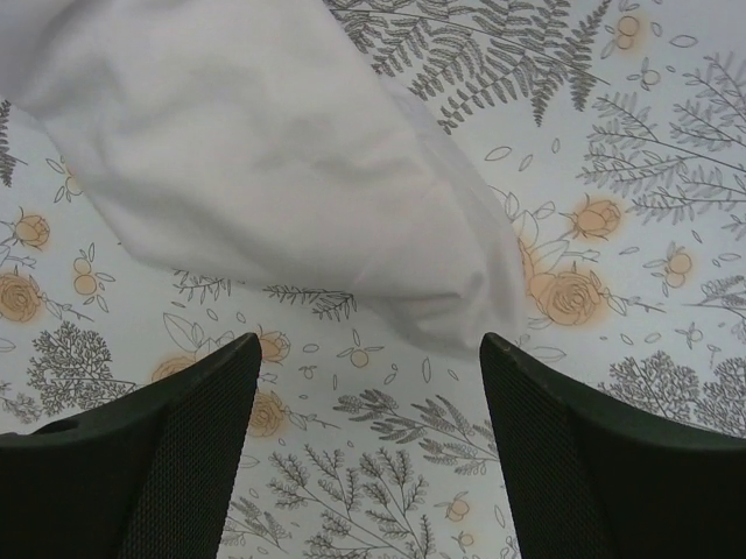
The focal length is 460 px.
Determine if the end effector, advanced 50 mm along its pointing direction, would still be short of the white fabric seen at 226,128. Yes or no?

Yes

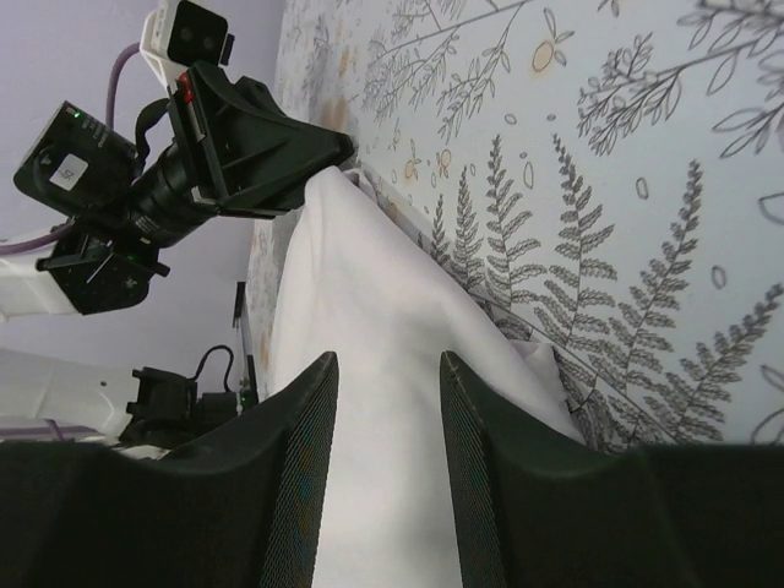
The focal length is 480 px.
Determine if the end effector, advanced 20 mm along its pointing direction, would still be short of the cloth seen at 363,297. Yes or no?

Yes

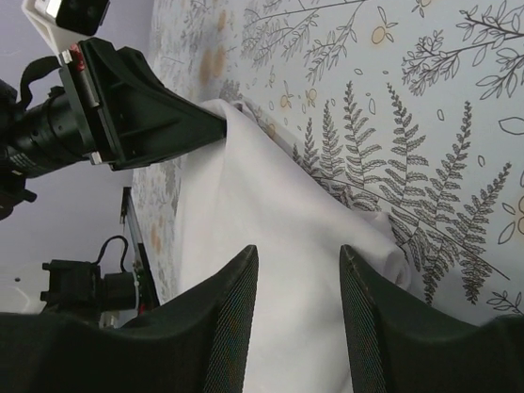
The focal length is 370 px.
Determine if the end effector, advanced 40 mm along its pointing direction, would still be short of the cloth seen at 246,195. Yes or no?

Yes

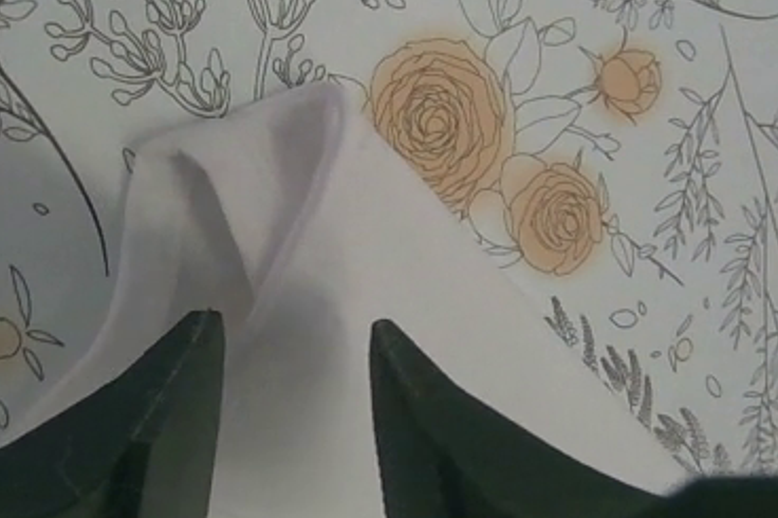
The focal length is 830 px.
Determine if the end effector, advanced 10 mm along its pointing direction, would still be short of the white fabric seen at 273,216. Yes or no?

Yes

